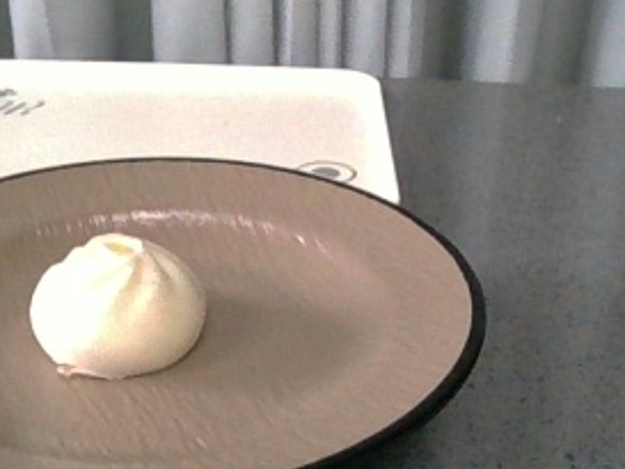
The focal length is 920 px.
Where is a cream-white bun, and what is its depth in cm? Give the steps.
Location: (117, 309)
Opposite edges: (30, 306), (207, 306)
Size in the image = 207 - 30 = 177 px
True size ≈ 5.7 cm
Depth = focal length × true size / size in the image = 920 × 5.7 / 177 = 29.6 cm
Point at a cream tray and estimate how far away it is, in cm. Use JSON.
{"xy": [26, 126], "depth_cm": 58.3}
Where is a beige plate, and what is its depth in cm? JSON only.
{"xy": [323, 284], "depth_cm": 34.7}
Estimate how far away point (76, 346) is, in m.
0.291
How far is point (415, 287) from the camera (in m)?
0.323
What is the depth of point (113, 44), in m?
0.735
